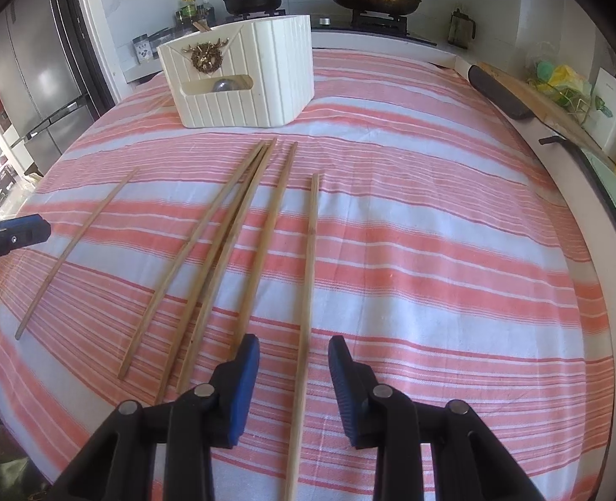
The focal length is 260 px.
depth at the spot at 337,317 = 14.1 centimeters
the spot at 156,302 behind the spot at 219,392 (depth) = 7.3 centimeters
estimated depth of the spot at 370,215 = 18.4 centimeters
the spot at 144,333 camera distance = 13.4 centimeters
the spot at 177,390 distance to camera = 11.3 centimeters
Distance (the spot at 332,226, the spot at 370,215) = 3.1 centimeters
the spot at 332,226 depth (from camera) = 17.9 centimeters
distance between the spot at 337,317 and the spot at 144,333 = 12.1 centimeters
